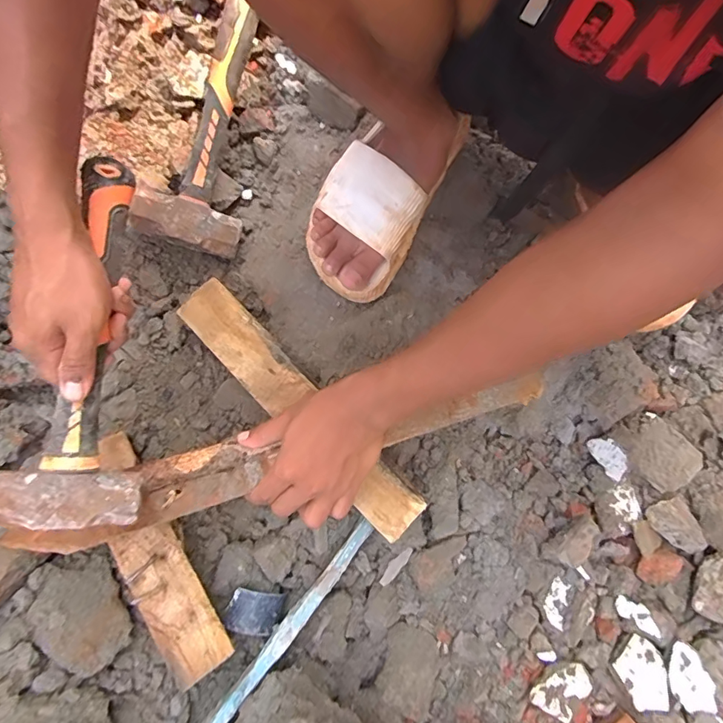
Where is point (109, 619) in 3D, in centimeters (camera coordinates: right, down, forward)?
(-24.8, 25.4, 46.1)

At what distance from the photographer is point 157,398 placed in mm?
528

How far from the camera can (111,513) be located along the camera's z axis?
33.9cm

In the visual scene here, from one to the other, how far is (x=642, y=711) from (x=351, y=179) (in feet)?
2.08

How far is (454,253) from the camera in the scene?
0.59m

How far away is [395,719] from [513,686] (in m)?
0.13

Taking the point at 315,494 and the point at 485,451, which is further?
the point at 485,451

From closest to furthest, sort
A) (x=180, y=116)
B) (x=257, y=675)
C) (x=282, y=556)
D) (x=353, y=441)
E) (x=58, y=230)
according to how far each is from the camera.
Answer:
(x=58, y=230), (x=353, y=441), (x=257, y=675), (x=282, y=556), (x=180, y=116)

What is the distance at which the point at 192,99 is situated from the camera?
55.0cm

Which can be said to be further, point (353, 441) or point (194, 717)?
point (194, 717)

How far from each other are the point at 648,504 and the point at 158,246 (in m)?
0.64

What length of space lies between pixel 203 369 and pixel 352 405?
232 mm

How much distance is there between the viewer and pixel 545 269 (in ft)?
0.95

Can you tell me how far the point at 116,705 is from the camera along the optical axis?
0.45 m

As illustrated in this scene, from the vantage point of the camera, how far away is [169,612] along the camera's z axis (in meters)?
0.45

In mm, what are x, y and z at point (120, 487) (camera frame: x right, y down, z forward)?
(-177, 93, 345)

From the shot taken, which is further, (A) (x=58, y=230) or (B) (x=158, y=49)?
(B) (x=158, y=49)

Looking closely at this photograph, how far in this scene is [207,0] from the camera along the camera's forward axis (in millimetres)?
538

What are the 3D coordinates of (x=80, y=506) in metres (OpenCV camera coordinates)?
(-0.198, 0.102, 0.331)

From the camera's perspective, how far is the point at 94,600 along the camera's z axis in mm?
461

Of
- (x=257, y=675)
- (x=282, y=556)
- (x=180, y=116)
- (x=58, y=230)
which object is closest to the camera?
(x=58, y=230)

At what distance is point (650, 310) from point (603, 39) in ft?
0.48

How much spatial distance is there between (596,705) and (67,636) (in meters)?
0.54
